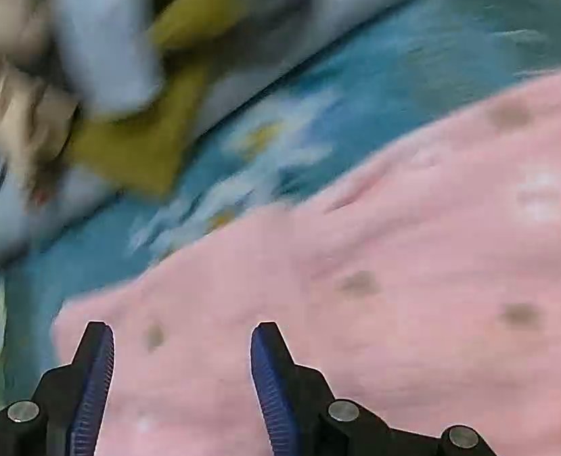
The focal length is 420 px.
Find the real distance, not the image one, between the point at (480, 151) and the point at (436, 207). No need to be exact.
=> 4 centimeters
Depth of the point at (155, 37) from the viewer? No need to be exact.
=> 24 centimeters
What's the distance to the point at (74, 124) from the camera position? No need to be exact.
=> 34 centimeters
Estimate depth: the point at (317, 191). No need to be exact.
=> 28 centimeters
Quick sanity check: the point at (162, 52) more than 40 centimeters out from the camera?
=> no
